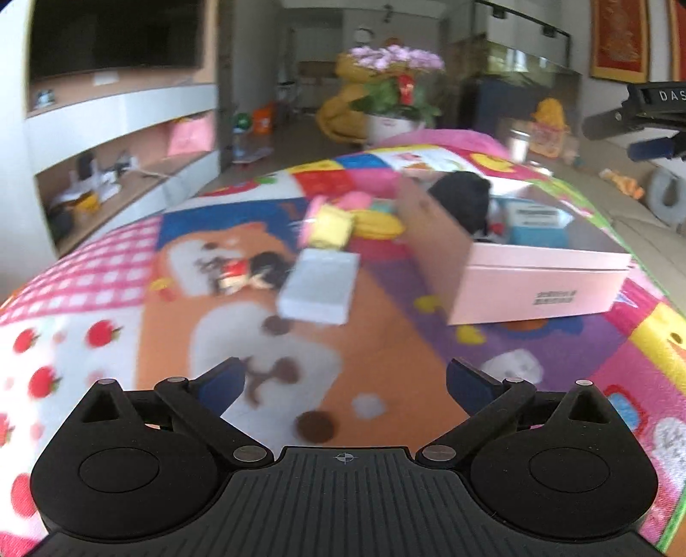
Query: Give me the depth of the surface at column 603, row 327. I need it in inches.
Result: 9.1 inches.
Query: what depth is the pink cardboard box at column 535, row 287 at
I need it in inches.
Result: 8.5 inches.
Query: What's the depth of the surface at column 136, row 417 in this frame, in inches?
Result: 2.5 inches.
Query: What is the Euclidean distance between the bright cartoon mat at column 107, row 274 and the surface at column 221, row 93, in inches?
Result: 96.0 inches.
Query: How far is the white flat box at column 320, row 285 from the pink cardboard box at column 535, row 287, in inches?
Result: 6.6 inches.
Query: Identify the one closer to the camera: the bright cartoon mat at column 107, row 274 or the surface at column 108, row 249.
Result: The bright cartoon mat at column 107, row 274.
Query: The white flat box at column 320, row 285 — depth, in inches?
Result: 9.4 inches.
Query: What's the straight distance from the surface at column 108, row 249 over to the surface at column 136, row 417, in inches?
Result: 12.7 inches.
